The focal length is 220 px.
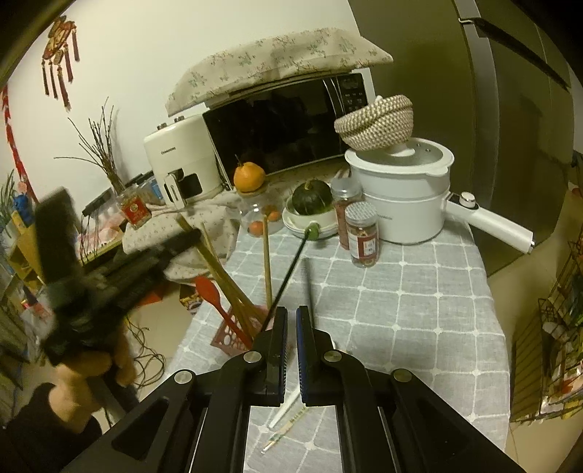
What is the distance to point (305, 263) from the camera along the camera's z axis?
1.565 ft

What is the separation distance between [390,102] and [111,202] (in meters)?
1.217

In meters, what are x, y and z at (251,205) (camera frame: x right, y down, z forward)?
(-0.107, -0.129, 0.558)

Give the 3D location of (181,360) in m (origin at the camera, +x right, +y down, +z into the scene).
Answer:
(-0.216, 0.204, 0.363)

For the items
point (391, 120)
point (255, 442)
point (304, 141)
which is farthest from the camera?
point (304, 141)

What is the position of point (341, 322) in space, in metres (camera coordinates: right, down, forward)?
(0.080, 0.110, 0.355)

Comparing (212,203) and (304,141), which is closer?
(304,141)

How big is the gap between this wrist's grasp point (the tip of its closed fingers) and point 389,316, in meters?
0.266

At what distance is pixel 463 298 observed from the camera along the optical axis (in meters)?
0.301

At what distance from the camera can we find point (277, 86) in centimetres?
45.1

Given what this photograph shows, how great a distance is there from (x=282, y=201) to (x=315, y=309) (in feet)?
1.057

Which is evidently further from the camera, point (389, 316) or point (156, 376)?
point (156, 376)

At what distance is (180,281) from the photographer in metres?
0.768

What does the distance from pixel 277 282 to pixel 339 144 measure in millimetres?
413

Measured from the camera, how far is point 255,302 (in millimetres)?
432

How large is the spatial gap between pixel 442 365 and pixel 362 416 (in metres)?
0.302

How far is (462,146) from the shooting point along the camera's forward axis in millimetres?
395

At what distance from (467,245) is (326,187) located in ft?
1.156

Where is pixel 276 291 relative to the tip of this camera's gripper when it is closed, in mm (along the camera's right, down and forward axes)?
(-35, 35, 310)

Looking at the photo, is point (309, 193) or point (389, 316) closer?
point (389, 316)

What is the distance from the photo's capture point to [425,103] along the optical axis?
1.517 feet

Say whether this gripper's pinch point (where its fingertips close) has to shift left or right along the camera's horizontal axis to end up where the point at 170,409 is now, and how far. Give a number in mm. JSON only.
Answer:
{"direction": "left", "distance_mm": 37}

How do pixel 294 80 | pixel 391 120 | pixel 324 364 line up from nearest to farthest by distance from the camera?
pixel 324 364, pixel 391 120, pixel 294 80

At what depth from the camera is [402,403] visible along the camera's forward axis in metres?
0.049

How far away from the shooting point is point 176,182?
22.49 inches

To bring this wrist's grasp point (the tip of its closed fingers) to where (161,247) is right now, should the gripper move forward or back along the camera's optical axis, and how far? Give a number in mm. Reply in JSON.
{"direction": "forward", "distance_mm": 55}

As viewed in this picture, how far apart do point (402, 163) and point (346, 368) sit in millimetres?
404
